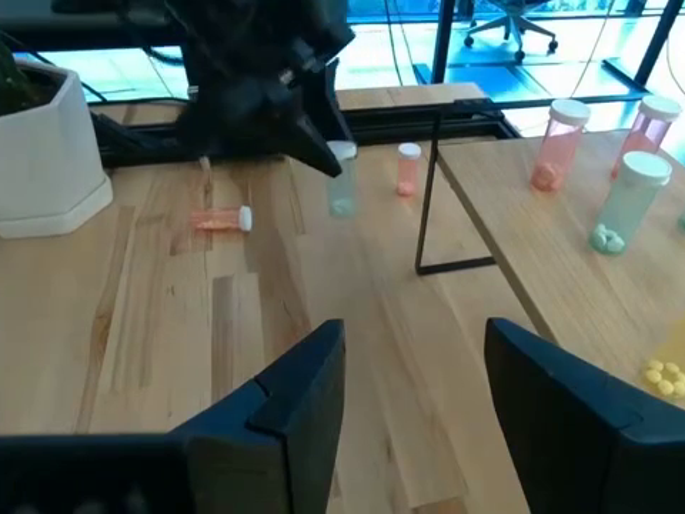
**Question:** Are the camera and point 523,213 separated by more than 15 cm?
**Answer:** Yes.

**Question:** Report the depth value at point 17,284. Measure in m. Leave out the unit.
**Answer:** 0.466

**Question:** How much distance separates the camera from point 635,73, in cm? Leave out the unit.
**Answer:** 290.6

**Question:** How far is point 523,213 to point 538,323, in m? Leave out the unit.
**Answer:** 0.093

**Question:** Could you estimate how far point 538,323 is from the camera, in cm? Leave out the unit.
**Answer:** 25.0

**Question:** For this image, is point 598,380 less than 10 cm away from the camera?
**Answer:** Yes.

